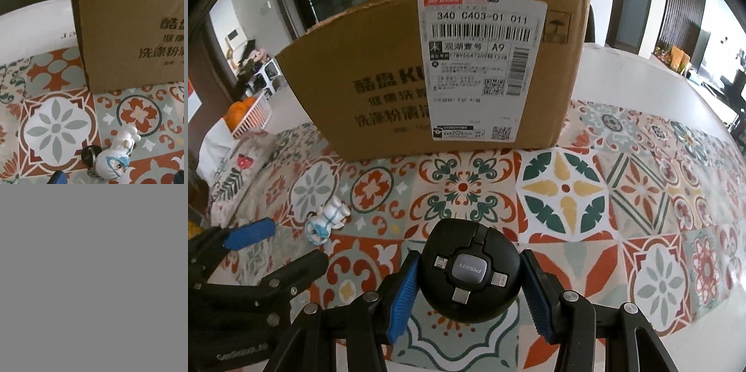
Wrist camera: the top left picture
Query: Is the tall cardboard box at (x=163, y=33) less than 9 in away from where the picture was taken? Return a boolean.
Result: True
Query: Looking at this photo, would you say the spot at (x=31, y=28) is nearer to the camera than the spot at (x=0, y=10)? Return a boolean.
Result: True
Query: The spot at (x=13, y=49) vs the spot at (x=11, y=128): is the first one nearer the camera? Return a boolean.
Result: False
